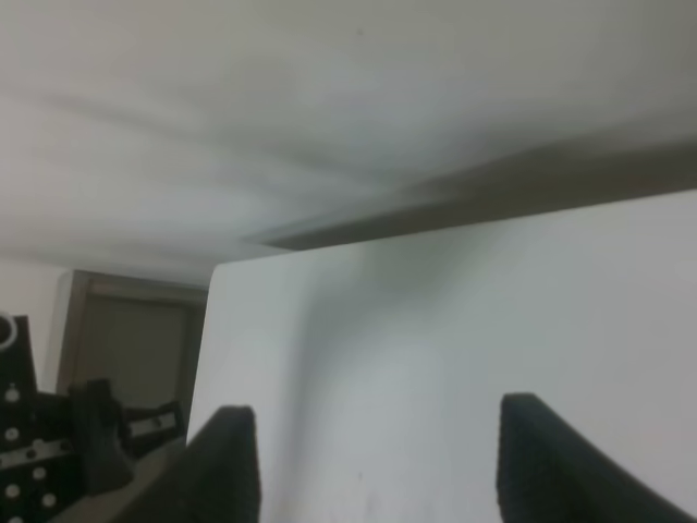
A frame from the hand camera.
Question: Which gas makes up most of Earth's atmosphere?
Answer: Nitrogen

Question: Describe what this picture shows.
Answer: A slightly blurry view past dark gripper fingers shows a large plain white panel, a pale surface above it, and a black part with pale dots at the left.

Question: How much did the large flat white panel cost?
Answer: Can't tell from the photo

Question: Determine whether the spot at pixel (680, 347) is positioned farther from the camera than the spot at pixel (469, 494).
Answer: No

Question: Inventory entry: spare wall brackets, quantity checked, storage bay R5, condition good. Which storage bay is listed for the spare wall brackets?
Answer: Bay R5

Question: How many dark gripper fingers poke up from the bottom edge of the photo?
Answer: There are two dark gripper fingers.

